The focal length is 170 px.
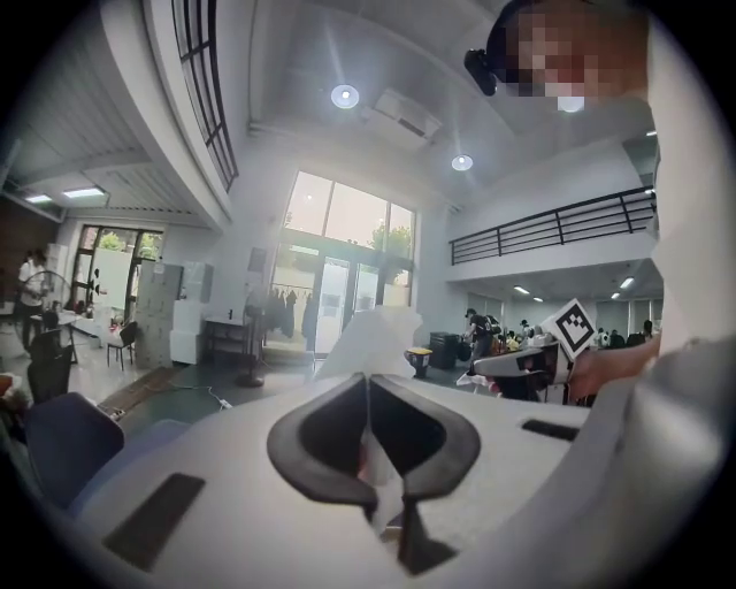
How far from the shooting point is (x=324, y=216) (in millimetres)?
3959

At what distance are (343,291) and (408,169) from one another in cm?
397.3

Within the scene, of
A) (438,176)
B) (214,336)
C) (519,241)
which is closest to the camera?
(214,336)

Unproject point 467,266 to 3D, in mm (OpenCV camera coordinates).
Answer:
(3035, -775, 4800)

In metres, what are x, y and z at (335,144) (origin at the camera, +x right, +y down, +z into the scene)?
(-0.763, -3.555, 3.405)

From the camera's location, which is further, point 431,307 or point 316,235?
point 431,307

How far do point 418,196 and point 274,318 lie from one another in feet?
17.94

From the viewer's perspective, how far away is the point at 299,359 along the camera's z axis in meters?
3.36

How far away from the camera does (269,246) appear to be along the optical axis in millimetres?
3161

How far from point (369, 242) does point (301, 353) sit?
3.19 m

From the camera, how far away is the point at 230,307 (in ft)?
9.09

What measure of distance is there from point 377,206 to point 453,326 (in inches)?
177.79

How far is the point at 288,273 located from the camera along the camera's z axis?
3525 mm

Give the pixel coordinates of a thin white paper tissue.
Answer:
(375, 339)

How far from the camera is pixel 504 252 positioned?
12.532ft

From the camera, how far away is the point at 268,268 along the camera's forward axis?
10.296ft

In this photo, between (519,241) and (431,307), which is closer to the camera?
(519,241)

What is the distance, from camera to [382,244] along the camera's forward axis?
4709 millimetres
